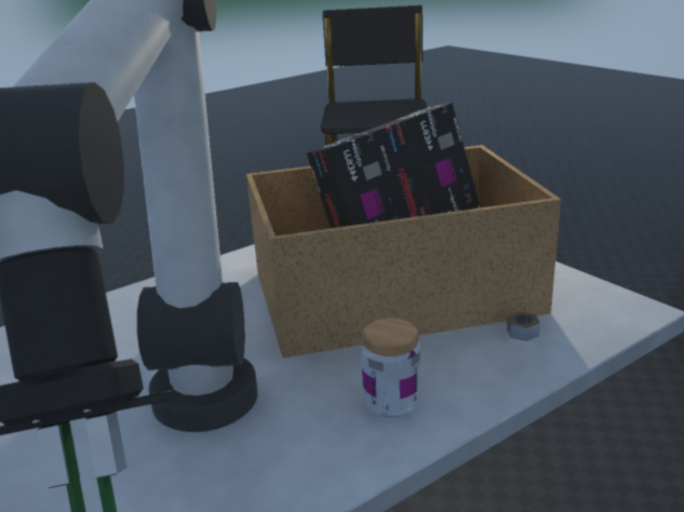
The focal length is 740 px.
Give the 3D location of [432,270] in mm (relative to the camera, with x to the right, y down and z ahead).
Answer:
(118, 19, 963)

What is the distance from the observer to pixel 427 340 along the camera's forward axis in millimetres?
986

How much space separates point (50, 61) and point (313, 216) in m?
0.65

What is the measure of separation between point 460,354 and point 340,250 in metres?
0.21

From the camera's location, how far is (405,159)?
106.8cm

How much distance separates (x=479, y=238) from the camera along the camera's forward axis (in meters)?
0.96

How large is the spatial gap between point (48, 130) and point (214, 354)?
0.39 metres

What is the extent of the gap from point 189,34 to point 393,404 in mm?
452

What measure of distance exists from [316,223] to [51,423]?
0.72 m

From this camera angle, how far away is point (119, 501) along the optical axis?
0.74 meters

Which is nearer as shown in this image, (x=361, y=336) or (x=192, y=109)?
(x=192, y=109)

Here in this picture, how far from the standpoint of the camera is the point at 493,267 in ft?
3.22

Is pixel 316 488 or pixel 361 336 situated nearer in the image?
pixel 316 488

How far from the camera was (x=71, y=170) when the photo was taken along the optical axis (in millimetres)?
467

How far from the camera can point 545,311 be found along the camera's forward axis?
103.1 centimetres

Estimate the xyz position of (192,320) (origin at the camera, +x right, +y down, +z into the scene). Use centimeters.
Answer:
(-16.1, 6.9, 79.6)

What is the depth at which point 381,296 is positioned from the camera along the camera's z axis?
0.96 metres

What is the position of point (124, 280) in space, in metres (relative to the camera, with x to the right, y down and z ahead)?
(-0.834, 0.094, 2.835)

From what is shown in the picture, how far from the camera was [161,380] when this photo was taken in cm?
86.9

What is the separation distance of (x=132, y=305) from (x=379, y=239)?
16.76 inches
